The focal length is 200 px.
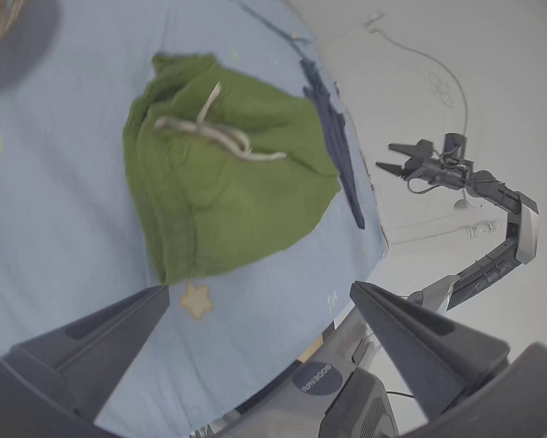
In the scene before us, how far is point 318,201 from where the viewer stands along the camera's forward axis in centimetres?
41.6

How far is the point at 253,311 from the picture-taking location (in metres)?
0.23

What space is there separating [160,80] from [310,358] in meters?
0.44

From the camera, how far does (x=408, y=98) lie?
81.7 cm

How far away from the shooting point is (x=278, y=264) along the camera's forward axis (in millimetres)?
291

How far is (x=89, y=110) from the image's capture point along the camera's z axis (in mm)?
121

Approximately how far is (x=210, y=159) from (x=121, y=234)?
0.11 metres

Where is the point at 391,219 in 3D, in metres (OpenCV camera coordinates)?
(0.591, 0.016, 0.932)

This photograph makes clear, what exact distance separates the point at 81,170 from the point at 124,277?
0.310 ft

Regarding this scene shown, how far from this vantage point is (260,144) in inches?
10.94

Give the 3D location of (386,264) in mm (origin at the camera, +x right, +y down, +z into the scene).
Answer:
(551, 230, 910)

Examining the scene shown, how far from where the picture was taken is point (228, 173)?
0.21 metres

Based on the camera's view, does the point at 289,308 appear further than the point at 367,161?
No

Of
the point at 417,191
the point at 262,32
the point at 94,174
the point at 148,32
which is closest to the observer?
the point at 94,174

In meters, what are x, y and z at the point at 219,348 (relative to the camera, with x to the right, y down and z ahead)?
(-0.054, 0.136, 0.187)

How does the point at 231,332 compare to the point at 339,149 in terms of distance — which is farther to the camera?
the point at 339,149

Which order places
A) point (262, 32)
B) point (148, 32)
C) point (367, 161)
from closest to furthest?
1. point (148, 32)
2. point (262, 32)
3. point (367, 161)

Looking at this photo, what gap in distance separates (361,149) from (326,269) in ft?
2.79

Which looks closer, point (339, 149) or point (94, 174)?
point (94, 174)

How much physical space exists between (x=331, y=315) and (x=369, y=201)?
24.35 inches

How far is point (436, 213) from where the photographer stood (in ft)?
2.61

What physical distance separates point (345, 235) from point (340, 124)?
0.53 m

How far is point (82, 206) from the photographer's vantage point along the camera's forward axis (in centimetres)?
11.6
